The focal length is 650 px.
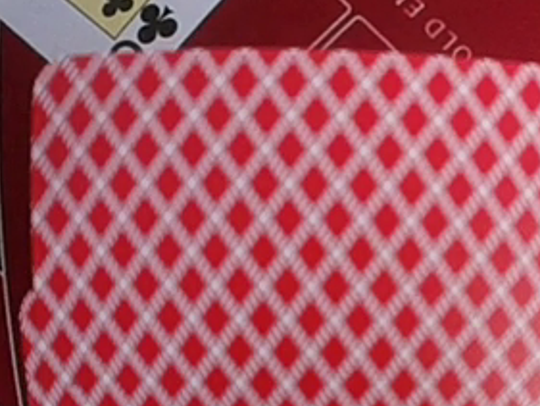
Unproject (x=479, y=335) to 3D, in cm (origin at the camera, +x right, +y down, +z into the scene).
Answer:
(1.7, 1.1, 5.0)

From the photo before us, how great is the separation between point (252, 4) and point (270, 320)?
139mm

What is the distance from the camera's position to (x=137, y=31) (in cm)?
17.7

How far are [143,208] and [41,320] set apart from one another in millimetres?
13

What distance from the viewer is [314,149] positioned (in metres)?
0.05

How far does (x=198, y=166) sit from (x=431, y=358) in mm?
24

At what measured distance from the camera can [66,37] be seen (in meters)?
0.18

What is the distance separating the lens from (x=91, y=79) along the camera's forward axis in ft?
0.17

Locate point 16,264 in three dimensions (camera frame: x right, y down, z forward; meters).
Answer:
(-0.075, 0.016, 0.182)

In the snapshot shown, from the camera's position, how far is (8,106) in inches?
7.10

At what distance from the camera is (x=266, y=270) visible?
0.169 ft

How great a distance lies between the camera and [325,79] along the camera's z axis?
51 millimetres

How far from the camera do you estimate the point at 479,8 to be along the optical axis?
170 mm

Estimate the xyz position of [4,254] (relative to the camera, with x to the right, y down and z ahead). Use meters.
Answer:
(-0.079, 0.013, 0.182)

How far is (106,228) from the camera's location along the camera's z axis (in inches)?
2.07

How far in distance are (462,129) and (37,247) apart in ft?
0.12
